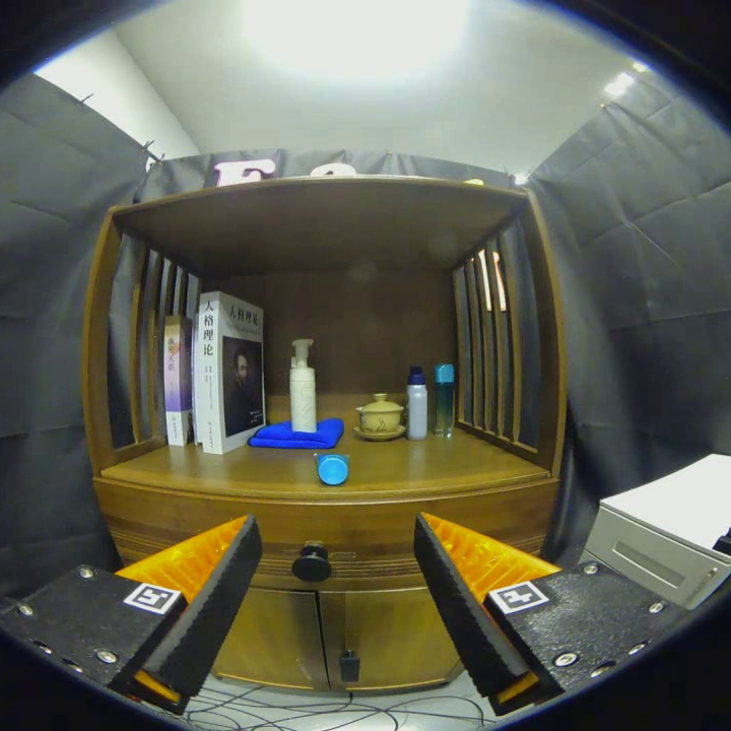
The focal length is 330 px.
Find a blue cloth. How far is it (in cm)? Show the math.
Position in the image: (275, 438)
Endpoints: (256, 433), (342, 433)
Size in the image = 342 - 256 = 86 px
True size ≈ 13.9 cm
Depth = focal length * true size / size in the image = 330 * 13.9 / 86 = 53.3 cm
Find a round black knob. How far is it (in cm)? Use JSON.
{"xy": [312, 570], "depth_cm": 25.6}
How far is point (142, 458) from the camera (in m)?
0.398
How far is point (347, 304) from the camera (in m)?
0.662
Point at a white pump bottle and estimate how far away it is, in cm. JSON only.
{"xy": [303, 374], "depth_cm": 55.3}
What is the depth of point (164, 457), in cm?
41.4
